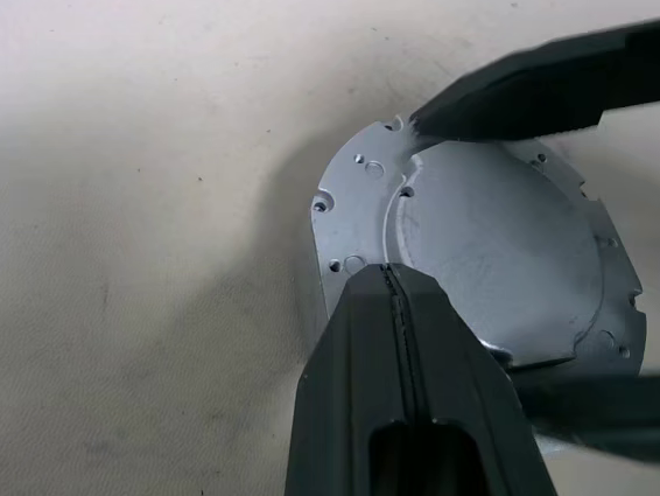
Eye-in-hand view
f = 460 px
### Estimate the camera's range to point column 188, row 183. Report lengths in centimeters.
13.5 centimeters

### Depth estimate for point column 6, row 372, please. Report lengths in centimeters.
10.6 centimeters

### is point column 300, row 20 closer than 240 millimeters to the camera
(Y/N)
Y

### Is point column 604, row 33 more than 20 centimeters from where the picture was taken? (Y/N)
N

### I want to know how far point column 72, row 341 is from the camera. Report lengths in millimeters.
112 millimeters

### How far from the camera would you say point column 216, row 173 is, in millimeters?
139 millimeters

